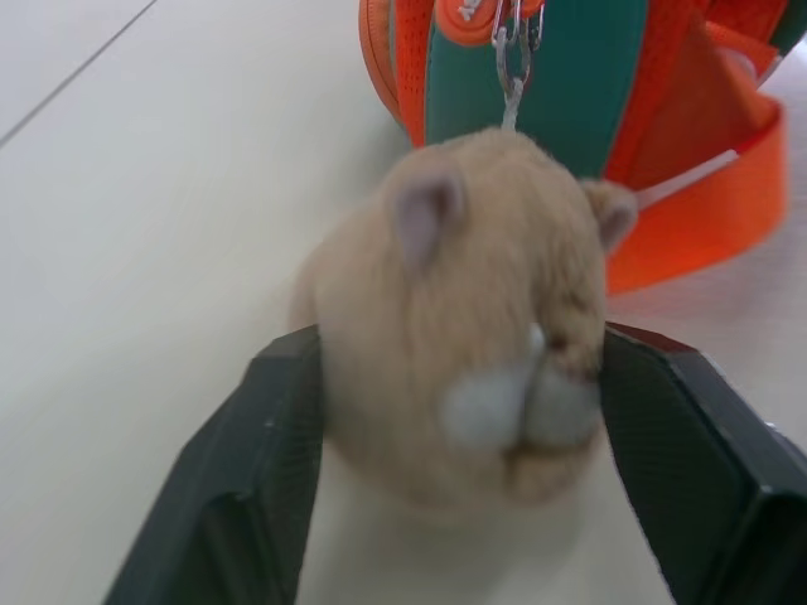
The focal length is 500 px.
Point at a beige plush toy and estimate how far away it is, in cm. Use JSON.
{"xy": [467, 304], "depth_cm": 8.0}
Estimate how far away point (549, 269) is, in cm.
8.4
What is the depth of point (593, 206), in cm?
9.4
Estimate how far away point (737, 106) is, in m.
0.118
